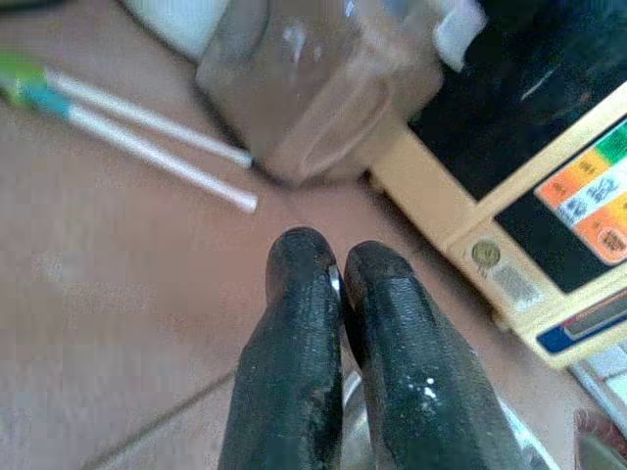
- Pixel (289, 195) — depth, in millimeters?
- About 260 mm.
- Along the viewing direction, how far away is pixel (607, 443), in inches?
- 13.3 in or so.
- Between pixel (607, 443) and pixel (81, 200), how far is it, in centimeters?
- Straight line: 44.1 cm.
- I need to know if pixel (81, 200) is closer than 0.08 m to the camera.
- No
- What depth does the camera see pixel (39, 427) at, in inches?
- I'd estimate 4.3 in.
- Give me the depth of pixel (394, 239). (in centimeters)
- Looks like 31.1 cm.
